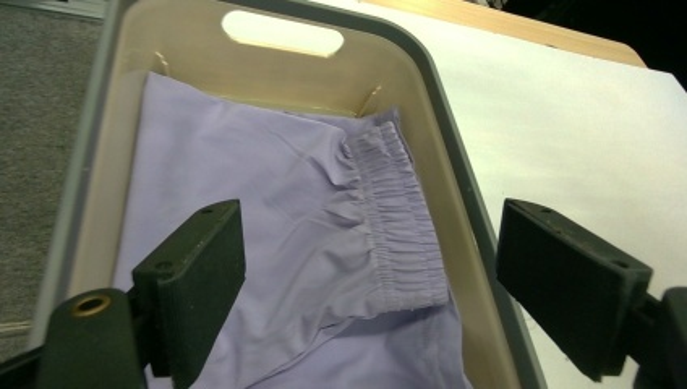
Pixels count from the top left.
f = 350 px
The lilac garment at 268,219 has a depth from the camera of 0.23 m.
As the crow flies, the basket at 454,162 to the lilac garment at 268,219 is 0.12 m.
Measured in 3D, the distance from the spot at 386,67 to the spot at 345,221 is 0.13 m.
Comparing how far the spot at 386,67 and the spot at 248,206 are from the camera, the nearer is the spot at 248,206.
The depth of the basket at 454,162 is 0.21 m.
